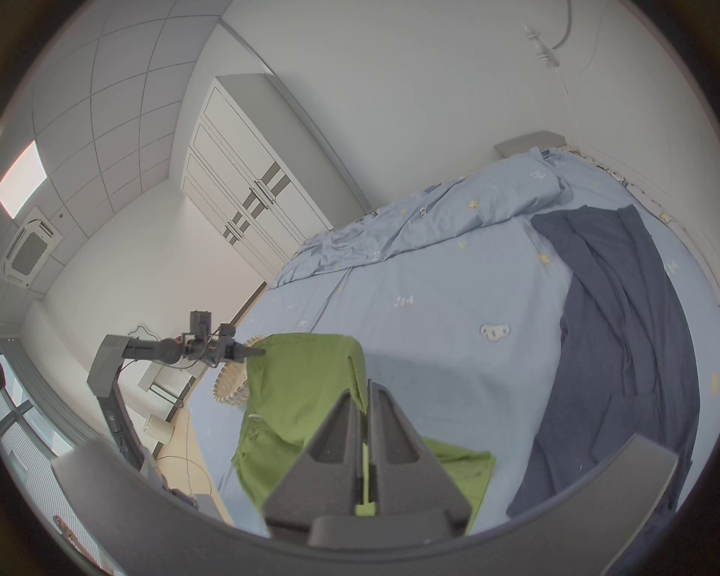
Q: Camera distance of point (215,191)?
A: about 153.2 centimeters
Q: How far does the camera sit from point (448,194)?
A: about 61.1 centimeters
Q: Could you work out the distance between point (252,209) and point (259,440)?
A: about 177.3 centimeters
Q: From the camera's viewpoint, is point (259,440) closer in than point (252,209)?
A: yes
